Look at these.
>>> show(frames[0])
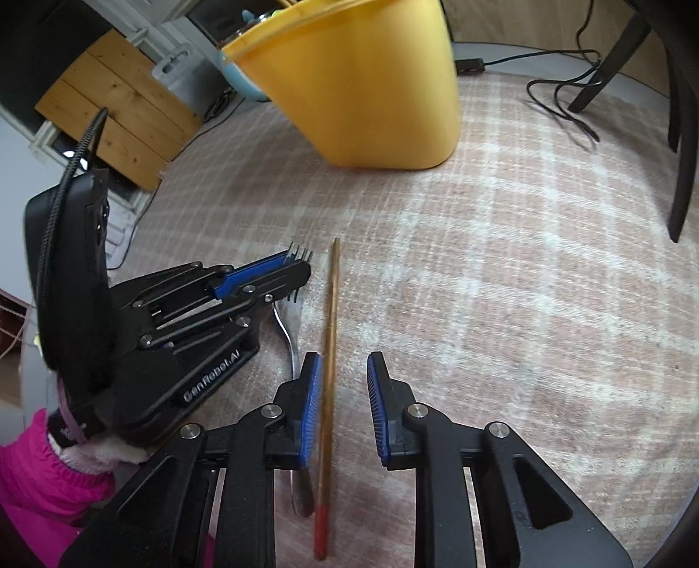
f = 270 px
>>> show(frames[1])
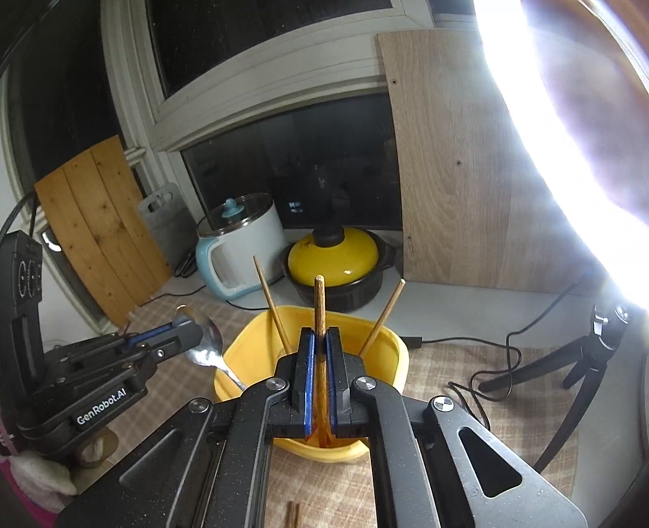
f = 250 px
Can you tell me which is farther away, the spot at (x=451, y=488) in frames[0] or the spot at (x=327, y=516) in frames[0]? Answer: the spot at (x=327, y=516) in frames[0]
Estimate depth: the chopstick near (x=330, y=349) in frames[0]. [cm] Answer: 15.9cm
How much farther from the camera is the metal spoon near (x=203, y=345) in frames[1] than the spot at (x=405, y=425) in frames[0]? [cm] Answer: 9.2cm
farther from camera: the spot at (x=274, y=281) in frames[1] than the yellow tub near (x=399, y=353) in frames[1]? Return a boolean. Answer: true
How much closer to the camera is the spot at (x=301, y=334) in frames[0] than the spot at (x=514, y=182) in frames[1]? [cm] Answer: 8.2cm
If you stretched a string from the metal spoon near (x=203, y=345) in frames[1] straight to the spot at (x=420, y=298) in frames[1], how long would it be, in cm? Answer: 33.5cm
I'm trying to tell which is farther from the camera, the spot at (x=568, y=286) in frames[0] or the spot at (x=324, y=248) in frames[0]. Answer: the spot at (x=324, y=248) in frames[0]
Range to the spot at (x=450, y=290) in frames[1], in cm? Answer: 38.3cm
